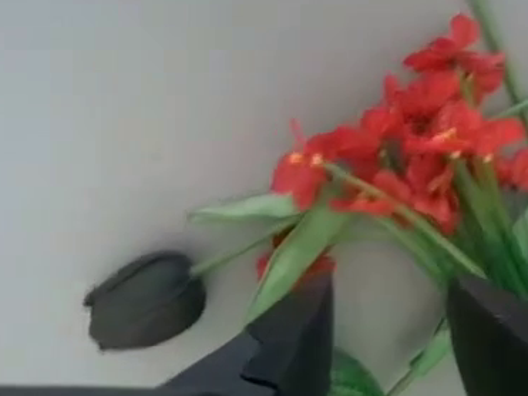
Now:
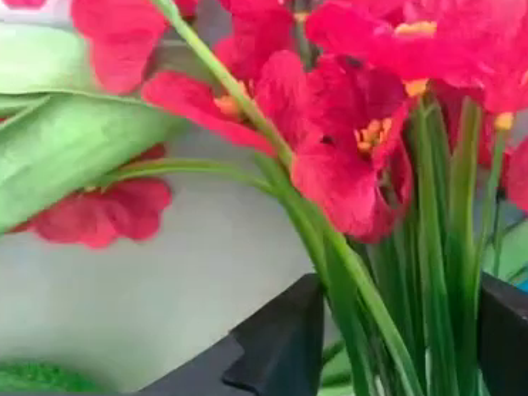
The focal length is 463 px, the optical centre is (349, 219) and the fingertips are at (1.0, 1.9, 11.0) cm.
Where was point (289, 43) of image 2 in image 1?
[381, 165]
